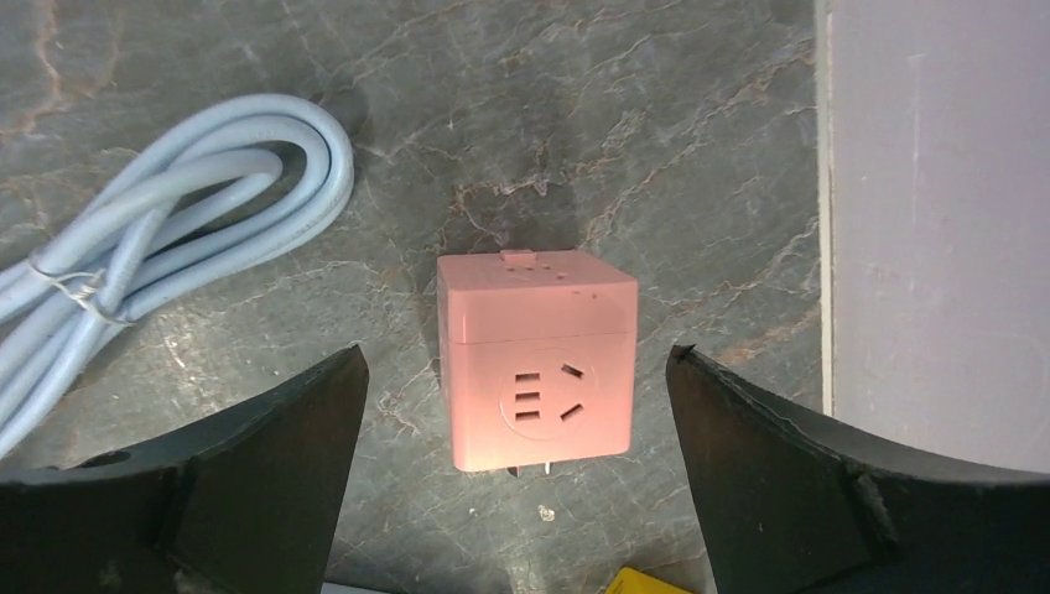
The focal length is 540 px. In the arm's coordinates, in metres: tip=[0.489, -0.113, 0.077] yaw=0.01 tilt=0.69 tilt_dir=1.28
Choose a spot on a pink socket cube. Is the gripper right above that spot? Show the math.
Pink socket cube: at (538, 309)
Going straight down, the gripper lands at: (508, 347)
Offset right in the picture ≈ 0.009 m
Offset up in the picture ≈ 0.012 m
Picture right, in the arm's axes = (cos(yaw), sin(yaw)) = (cos(0.01), sin(0.01)) = (1.000, 0.010)
Picture up, in the arm's axes = (-sin(yaw), cos(yaw)) = (-0.010, 1.000)
Move = offset right × picture right + offset up × picture up = 0.009 × (1.000, 0.010) + 0.012 × (-0.010, 1.000) = (0.009, 0.012) m
New position = tip + move = (0.489, -0.113) + (0.009, 0.012) = (0.498, -0.101) m
Distance to move = √(0.009² + 0.012²) = 0.015 m
Lined up (within 0.02 m)? 0.015 < 0.02, so yes
